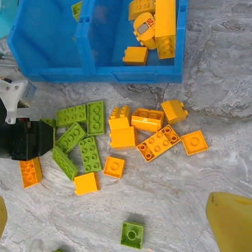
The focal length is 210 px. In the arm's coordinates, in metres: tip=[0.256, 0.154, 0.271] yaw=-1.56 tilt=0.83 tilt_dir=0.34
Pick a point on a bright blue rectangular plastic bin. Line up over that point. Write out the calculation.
Bright blue rectangular plastic bin: pixel (45, 52)
Where the gripper would land: (161, 197)
Error right in the picture ≈ -0.213 m
Error up in the picture ≈ 0.309 m
Picture right, in the arm's axes = (cos(yaw), sin(yaw)) = (cos(-1.56), sin(-1.56)) = (0.011, -1.000)
Picture up, in the arm's axes = (-sin(yaw), cos(yaw)) = (1.000, 0.011)
Move = error right * picture right + error up * picture up = -0.213 * (0.011, -1.000) + 0.309 * (1.000, 0.011) = (0.307, 0.216) m
Goal = tip + move = (0.256, 0.154) + (0.307, 0.216) = (0.563, 0.370) m
Distance to move = sqrt(0.307^2 + 0.216^2) = 0.375 m
Lined up before the move (within 0.02 m)? 0.375 >= 0.02, so no
